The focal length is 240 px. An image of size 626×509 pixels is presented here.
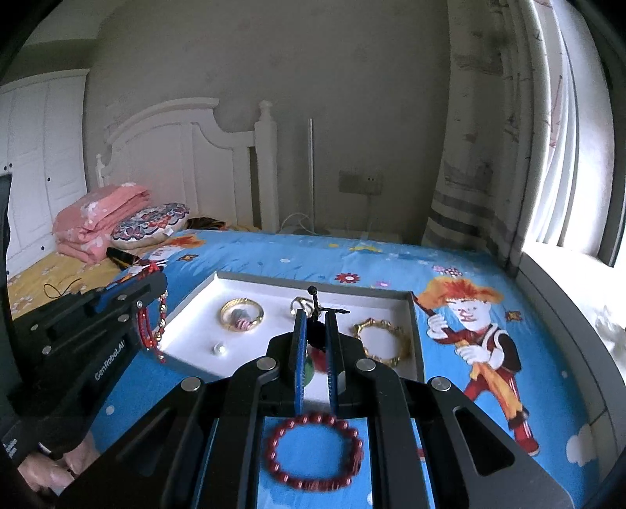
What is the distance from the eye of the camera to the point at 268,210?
1.03m

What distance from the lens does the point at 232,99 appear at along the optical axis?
876 mm

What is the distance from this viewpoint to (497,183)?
0.48 m

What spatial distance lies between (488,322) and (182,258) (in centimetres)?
57.8

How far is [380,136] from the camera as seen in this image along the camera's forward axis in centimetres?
83.9

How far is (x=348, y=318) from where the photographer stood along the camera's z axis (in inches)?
11.93

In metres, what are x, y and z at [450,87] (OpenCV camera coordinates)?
(0.433, -0.545, 0.532)

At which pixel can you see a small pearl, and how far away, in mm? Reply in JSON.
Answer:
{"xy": [218, 349], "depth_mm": 243}

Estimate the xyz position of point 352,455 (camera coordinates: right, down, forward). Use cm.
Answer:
(3.0, 15.6, 14.3)

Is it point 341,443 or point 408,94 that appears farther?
point 408,94

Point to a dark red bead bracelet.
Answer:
(315, 450)

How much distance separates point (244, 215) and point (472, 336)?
40.64 inches

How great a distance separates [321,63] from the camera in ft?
2.45

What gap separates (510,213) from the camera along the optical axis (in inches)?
14.90

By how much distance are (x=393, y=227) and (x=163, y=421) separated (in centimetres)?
102.7

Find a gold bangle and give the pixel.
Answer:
(241, 313)

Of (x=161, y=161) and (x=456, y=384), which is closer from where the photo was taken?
(x=456, y=384)

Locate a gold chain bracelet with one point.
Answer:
(382,341)

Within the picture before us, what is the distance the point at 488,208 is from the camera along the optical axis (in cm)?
54.2

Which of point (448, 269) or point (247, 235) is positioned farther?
point (247, 235)

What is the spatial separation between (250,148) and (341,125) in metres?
0.40
